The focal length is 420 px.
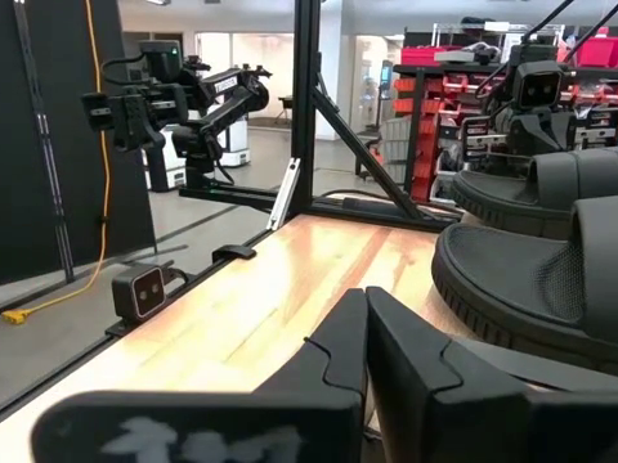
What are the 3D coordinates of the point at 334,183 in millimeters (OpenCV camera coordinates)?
(214, -404, 3514)

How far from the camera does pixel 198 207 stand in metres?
3.216

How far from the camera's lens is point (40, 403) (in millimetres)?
321

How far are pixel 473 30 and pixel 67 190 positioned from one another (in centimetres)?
312.7

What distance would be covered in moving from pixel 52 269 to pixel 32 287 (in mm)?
126

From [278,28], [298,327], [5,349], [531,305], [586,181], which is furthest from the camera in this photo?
[278,28]

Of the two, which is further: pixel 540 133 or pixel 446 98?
pixel 446 98

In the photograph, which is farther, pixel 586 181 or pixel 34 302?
pixel 34 302

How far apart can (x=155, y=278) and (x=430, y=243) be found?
419 millimetres

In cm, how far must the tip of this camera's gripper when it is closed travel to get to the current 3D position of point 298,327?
33.3

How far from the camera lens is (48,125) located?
1910 mm

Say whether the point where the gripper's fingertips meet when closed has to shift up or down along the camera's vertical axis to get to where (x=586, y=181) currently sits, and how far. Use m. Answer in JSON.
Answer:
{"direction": "up", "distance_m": 0.051}

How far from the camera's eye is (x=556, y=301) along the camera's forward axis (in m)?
0.151

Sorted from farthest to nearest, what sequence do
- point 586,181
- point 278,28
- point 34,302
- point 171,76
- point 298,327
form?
point 278,28, point 34,302, point 171,76, point 298,327, point 586,181

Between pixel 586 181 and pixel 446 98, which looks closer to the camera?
pixel 586 181

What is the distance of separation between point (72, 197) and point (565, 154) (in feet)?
7.272

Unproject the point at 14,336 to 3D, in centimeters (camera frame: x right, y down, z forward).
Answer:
(-117.9, 42.1, 170.2)

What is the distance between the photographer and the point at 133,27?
4791 millimetres

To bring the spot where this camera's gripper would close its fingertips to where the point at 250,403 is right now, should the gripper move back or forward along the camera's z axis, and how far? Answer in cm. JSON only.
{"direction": "back", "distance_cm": 7.4}

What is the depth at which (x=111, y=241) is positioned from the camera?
2.249m

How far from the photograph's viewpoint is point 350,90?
15.290 ft

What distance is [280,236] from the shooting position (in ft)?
2.201

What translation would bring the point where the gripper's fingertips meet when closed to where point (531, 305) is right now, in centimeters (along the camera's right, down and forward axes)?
(6.6, 0.8, 3.9)

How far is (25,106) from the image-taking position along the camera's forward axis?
1.830 metres

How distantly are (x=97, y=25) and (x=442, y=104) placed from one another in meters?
1.707

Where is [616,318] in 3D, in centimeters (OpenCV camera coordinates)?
(10.0, 2.8, 13.2)

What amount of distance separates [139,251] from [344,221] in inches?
76.55
